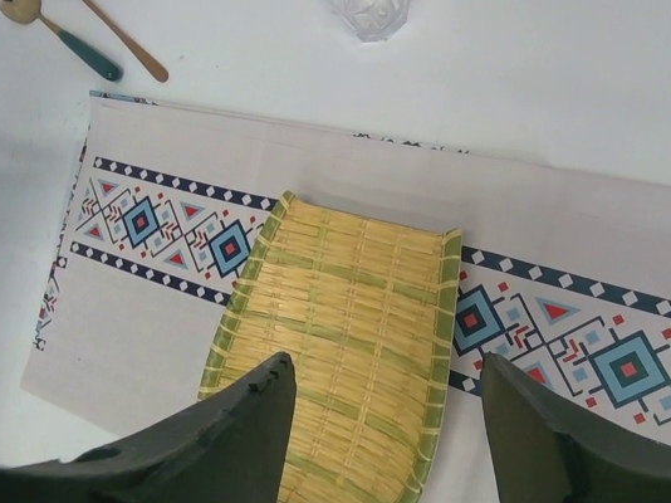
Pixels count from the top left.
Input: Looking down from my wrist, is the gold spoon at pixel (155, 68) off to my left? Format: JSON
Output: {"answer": true}
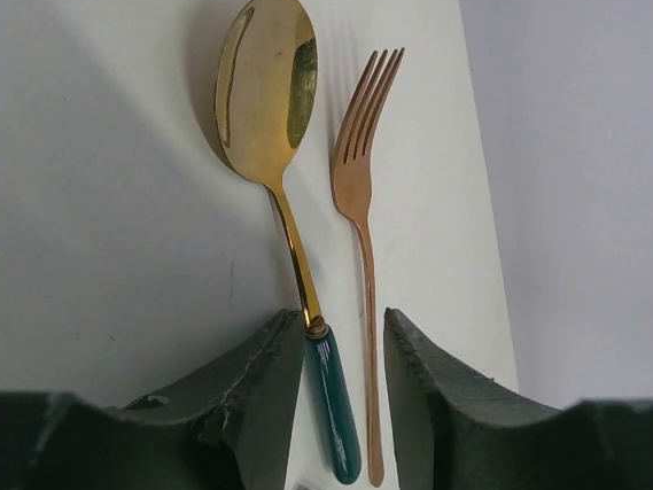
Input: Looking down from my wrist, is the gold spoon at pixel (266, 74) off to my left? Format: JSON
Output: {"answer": true}
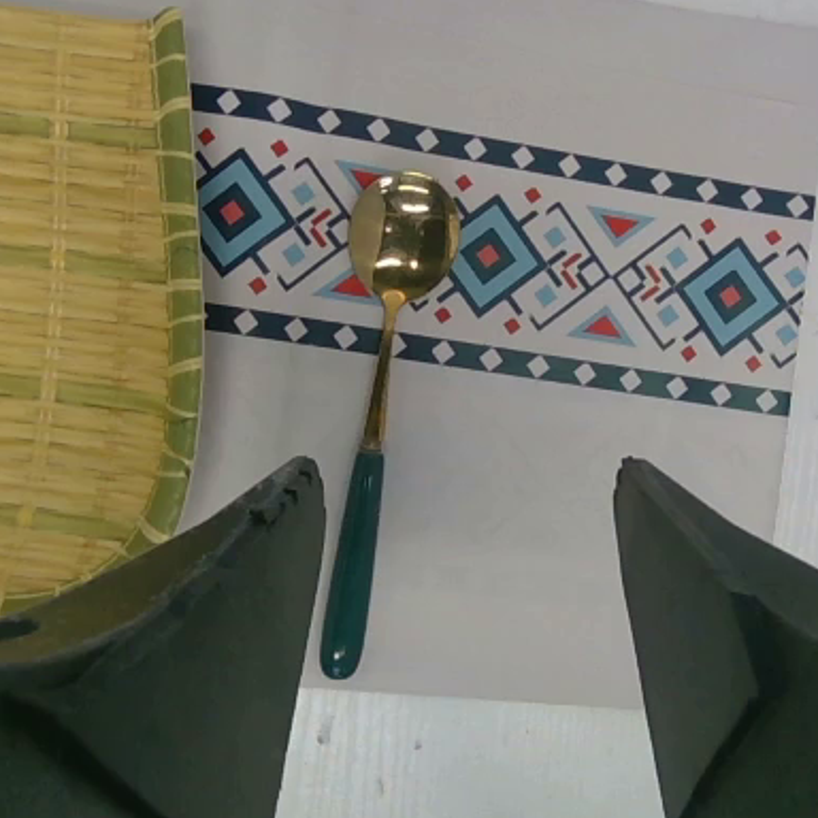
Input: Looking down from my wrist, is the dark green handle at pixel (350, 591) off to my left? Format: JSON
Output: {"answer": true}
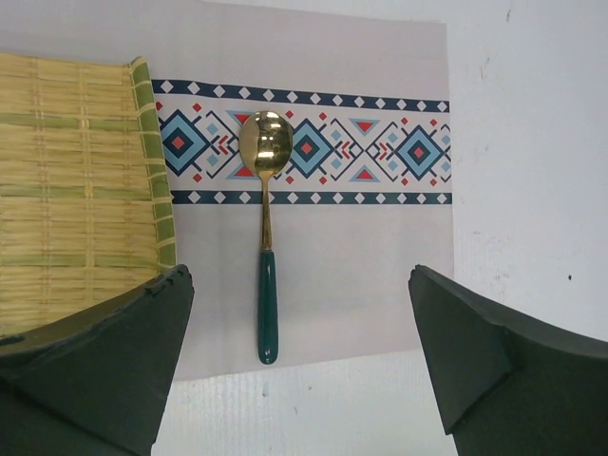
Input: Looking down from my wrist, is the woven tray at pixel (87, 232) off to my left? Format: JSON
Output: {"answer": true}
